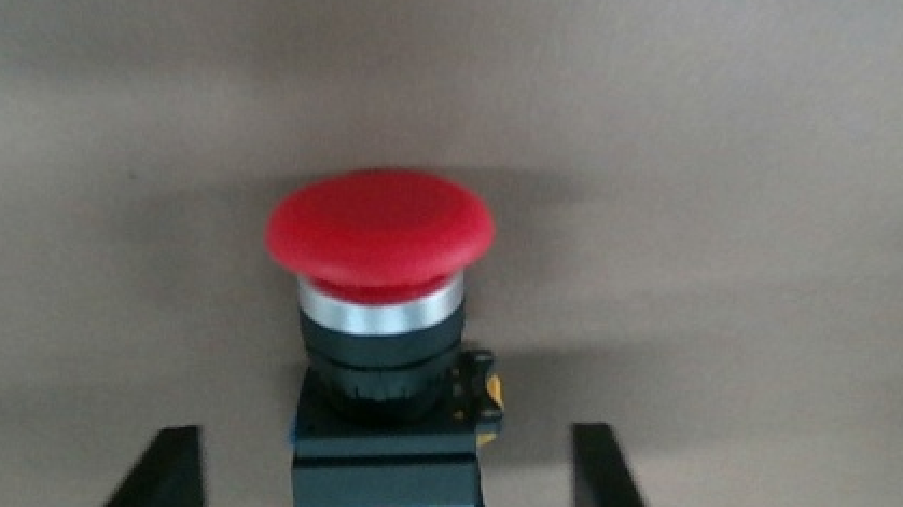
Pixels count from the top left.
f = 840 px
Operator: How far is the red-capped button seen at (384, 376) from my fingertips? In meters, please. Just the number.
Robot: 0.035
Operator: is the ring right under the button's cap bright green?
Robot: No, that ring is silver.
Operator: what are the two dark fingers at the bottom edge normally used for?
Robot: They're gripper fingers, used to grasp and hold objects.
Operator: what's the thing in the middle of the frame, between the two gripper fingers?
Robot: It's a push button with a red mushroom-shaped cap, the emergency-stop type.
